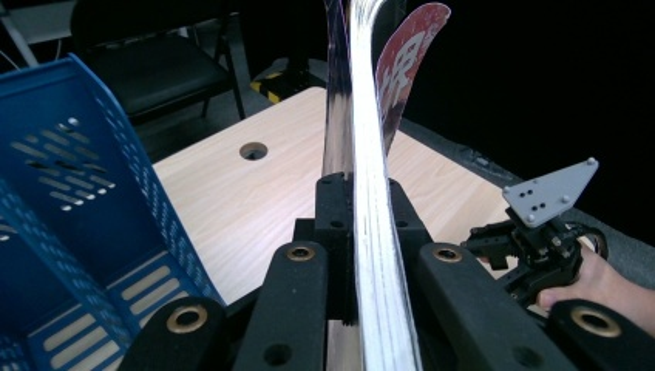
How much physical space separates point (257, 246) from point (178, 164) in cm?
21.8

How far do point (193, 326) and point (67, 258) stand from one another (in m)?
0.321

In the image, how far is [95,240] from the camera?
0.366 m

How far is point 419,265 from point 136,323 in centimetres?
41.3

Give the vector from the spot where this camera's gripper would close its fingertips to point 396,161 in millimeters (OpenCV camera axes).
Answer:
(114, -51, 488)

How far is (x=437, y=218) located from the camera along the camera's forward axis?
51.8cm

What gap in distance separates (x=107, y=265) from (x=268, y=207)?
215 millimetres

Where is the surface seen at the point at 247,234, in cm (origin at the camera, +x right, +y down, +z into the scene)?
(-11.2, 6.8, 47.4)

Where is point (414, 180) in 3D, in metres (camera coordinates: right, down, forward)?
(0.149, -0.010, 0.572)

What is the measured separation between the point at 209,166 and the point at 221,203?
0.087 m

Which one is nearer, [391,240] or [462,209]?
[391,240]

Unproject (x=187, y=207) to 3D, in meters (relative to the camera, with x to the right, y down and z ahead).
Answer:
(-0.209, 0.033, 0.499)

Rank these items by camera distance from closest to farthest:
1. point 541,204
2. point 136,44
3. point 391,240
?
point 391,240 < point 541,204 < point 136,44

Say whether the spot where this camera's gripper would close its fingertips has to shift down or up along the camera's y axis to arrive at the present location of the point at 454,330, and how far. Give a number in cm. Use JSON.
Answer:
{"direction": "down", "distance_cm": 1.7}

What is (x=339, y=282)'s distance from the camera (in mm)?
83

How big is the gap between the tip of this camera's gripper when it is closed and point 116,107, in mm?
194

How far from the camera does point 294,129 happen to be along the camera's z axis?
2.127 ft

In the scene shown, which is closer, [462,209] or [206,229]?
[206,229]

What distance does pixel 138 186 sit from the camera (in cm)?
35.0

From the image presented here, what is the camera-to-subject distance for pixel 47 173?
11.49 inches

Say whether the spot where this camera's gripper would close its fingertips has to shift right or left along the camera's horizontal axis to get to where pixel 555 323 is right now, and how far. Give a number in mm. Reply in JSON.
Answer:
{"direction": "right", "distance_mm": 29}

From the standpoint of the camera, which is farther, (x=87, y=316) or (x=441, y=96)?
(x=441, y=96)

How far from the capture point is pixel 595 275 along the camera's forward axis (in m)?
0.309

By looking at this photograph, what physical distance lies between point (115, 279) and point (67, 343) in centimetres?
7.8

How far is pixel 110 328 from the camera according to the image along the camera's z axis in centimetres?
27.0

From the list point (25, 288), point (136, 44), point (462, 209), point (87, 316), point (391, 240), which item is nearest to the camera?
point (391, 240)

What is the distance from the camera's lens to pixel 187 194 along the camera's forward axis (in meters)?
0.518
